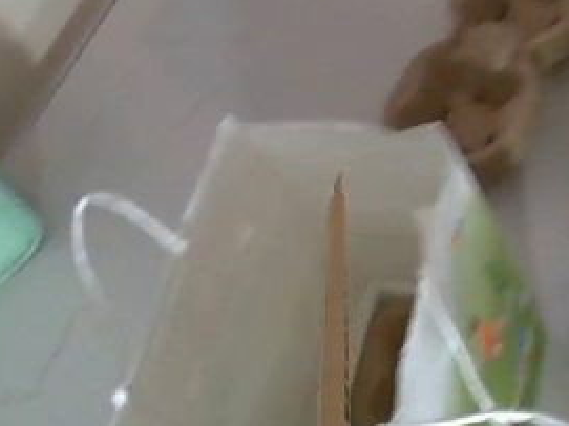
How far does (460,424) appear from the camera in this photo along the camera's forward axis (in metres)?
0.34

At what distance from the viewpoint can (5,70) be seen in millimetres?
940

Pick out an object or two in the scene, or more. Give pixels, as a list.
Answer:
- thin tan strip (332, 299)

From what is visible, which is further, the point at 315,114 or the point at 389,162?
the point at 315,114

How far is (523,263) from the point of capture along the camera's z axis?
0.59m

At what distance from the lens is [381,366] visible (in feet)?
1.81

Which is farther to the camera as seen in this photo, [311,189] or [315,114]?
[315,114]

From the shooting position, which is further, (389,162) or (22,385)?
(22,385)

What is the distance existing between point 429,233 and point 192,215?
0.12 metres

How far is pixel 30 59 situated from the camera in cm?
96.3

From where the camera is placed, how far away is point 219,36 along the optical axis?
0.84m

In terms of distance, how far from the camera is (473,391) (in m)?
0.36

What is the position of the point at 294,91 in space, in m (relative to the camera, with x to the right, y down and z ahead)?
(0.010, -0.113, 0.761)

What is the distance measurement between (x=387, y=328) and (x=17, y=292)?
388 mm

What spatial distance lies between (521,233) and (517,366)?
0.15 metres

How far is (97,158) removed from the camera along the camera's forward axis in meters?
0.83

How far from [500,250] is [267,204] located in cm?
12.6

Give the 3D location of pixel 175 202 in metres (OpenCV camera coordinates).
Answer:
(-0.099, -0.010, 0.757)
